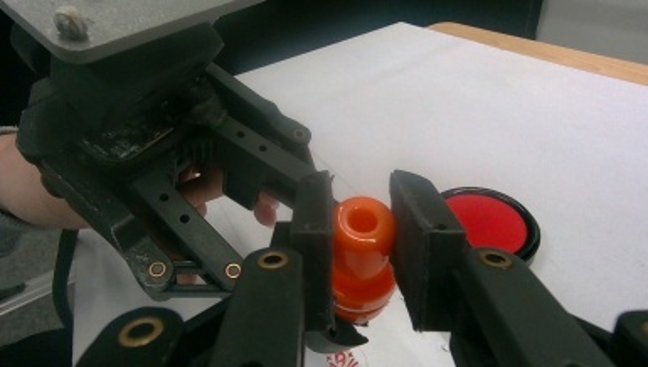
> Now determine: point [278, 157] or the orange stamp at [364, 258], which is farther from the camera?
Point [278, 157] is the farther one.
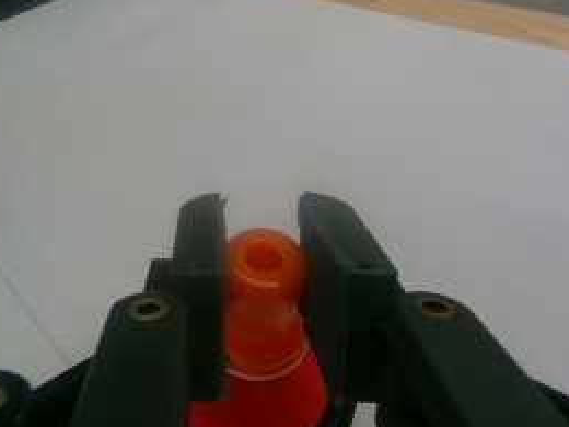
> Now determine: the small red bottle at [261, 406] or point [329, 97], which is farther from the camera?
Point [329, 97] is the farther one.
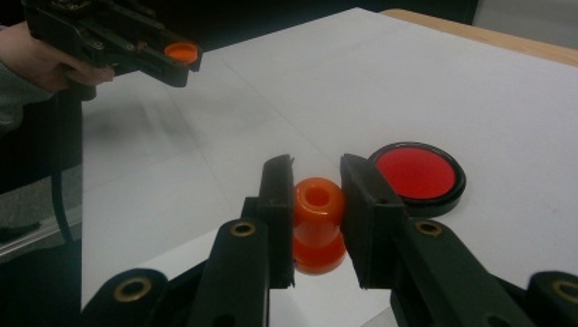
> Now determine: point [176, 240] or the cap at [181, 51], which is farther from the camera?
The cap at [181, 51] is the farther one.
